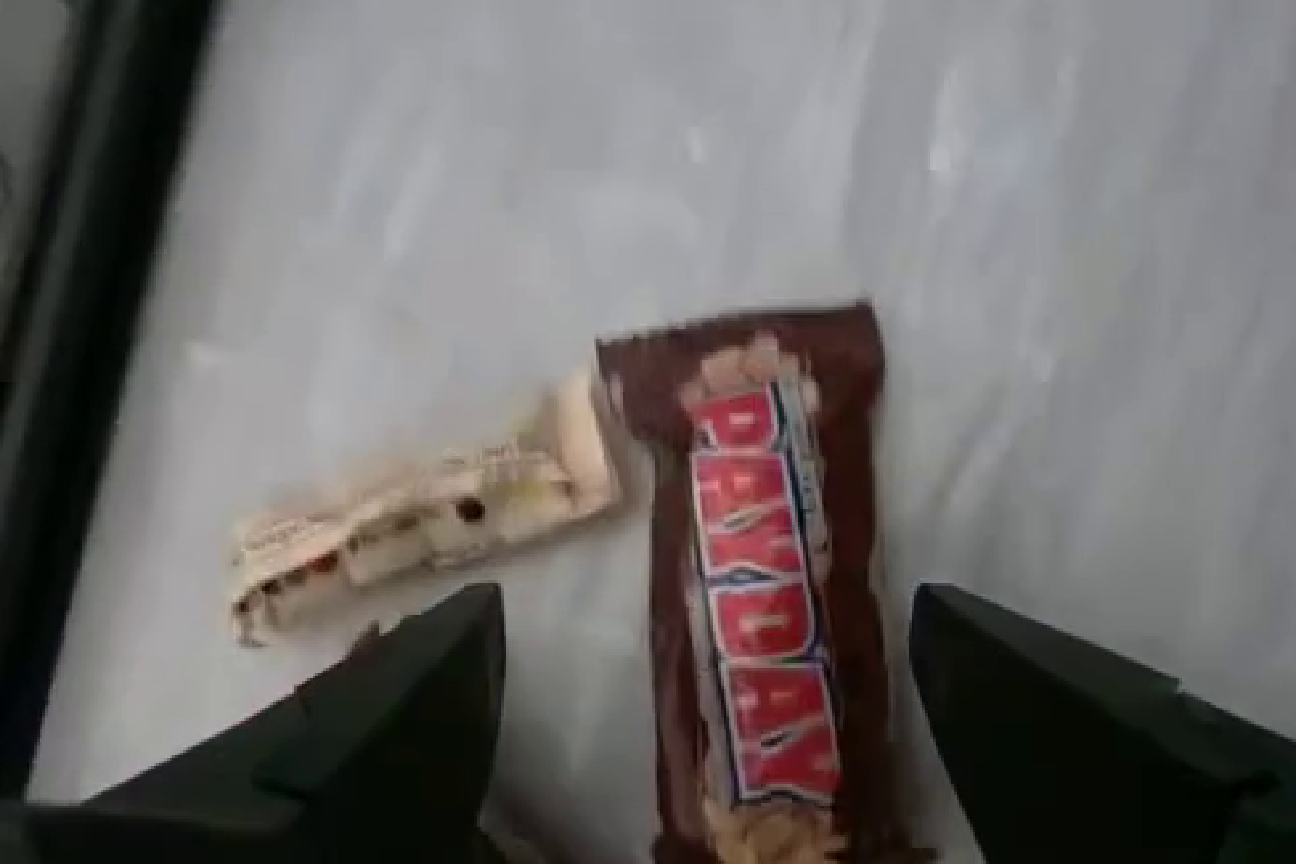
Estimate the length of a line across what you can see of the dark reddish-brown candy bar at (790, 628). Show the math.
Actual span ~ 3.0 cm
Edges: (653, 643), (877, 619)
Span in the image = sqrt((877 - 653)**2 + (643 - 619)**2) = 225 px
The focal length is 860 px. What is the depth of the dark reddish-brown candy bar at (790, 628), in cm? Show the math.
Distance = focal length * actual span / span in the image = 860 * 3.0 / 225 = 11.5 cm
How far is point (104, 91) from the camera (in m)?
0.18
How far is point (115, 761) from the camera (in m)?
0.17
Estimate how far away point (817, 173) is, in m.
0.14
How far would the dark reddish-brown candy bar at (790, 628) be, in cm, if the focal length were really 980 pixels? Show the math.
Distance = focal length * actual span / span in the image = 980 * 3.0 / 225 = 13.1 cm
